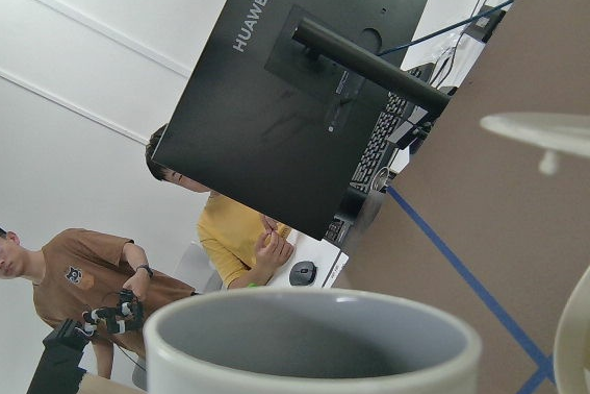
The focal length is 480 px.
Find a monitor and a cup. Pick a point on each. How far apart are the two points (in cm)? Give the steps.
Monitor: pixel (272, 122), depth: about 78.4 cm
Cup: pixel (274, 379), depth: about 9.7 cm
Difference in the image plane: about 19.1 cm
Depth difference = 78.4 - 9.7 = 68.7 cm
Distance = sqrt(difference in the image plane^2 + depth difference^2) = sqrt(19.1^2 + 68.7^2) = 71.3 cm
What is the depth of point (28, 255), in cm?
208.9
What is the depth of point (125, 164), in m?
2.654
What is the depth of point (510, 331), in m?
0.410
